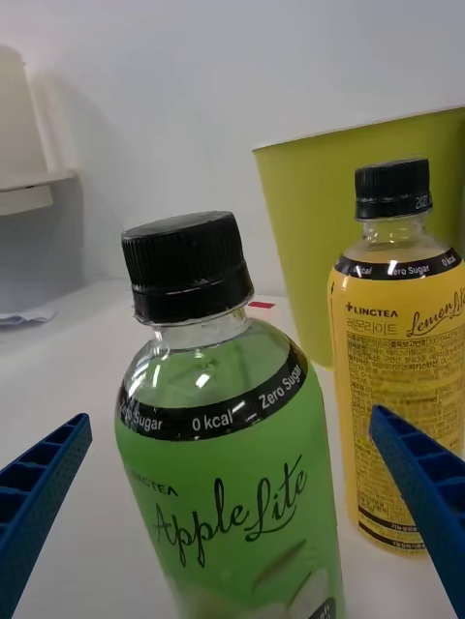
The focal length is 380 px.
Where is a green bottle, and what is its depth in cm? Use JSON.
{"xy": [228, 455], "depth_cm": 8.8}
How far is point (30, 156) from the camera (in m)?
0.829
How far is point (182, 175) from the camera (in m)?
0.646
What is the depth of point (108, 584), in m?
0.227
